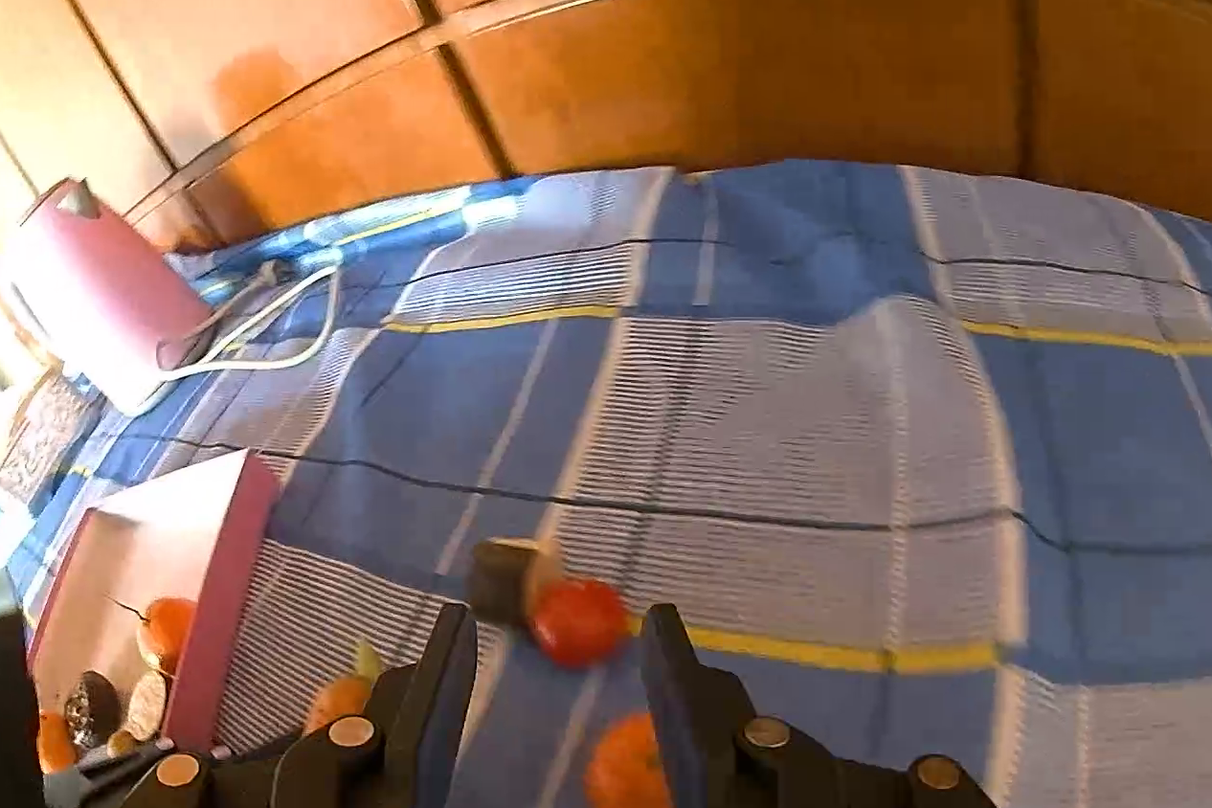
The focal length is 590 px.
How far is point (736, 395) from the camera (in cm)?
24.1
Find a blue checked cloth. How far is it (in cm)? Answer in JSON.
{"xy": [981, 465], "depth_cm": 16.5}
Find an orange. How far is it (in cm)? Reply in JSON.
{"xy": [625, 776], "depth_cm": 13.4}
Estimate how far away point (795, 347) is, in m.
0.244
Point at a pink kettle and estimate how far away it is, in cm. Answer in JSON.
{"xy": [78, 276], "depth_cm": 38.4}
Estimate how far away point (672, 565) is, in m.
0.206
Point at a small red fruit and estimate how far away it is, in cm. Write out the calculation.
Pixel: (577, 617)
Endpoints: (535, 637), (622, 605)
Size in the image = √((622 - 535)² + (637 - 605)²) = 93 px
Real size ≈ 3.0 cm
Depth = focal length · real size / size in the image = 590 · 3.0 / 93 = 19.0 cm
